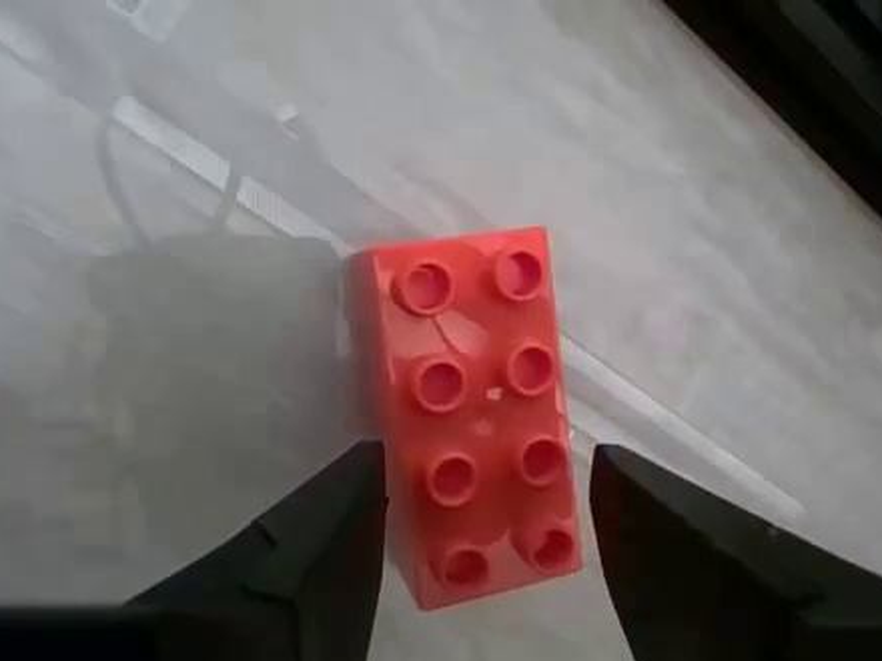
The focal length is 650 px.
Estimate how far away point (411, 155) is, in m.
0.128
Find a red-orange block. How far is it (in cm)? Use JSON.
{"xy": [452, 297], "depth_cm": 10.3}
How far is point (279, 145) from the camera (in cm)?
12.2
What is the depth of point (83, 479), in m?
0.119
